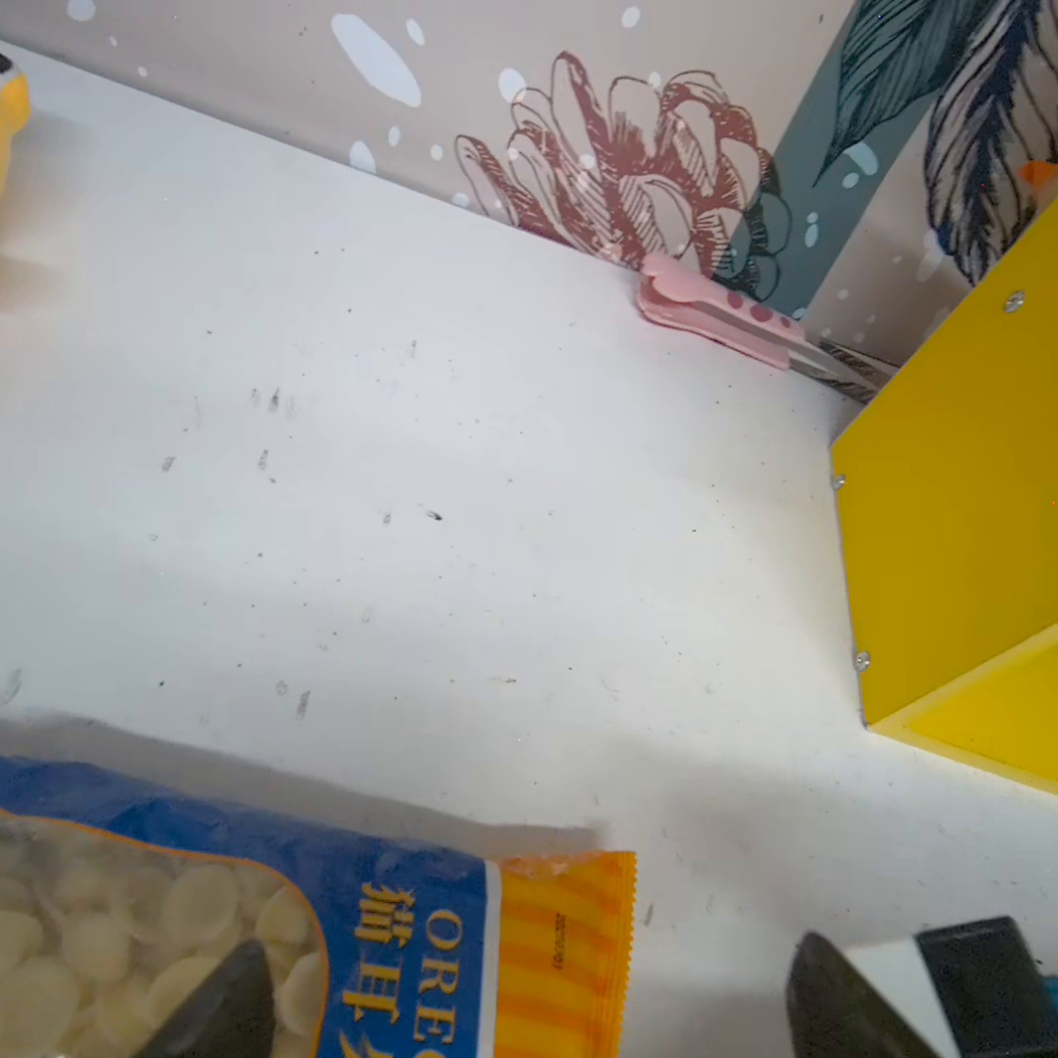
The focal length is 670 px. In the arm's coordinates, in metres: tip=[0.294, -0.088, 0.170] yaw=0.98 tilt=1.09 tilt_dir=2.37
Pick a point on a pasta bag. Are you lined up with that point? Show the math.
Pasta bag: at (403, 929)
Spot straight below the gripper: (392, 1020)
Offset right in the image ~ 0.002 m
Offset up in the image ~ 0.022 m
Image right, in the arm's axes = (cos(yaw), sin(yaw)) = (cos(0.98), sin(0.98)) = (0.557, 0.830)
Image up, in the arm's axes = (-sin(yaw), cos(yaw)) = (-0.830, 0.557)
Move = offset right * image right + offset up * image up = 0.002 * (0.557, 0.830) + 0.022 * (-0.830, 0.557) = (-0.017, 0.014) m
Goal = tip + move = (0.294, -0.088) + (-0.017, 0.014) = (0.277, -0.074) m
Distance to move = sqrt((-0.017)**2 + 0.014**2) = 0.022 m
Lined up (within 0.02 m)? 0.022 >= 0.02, so no
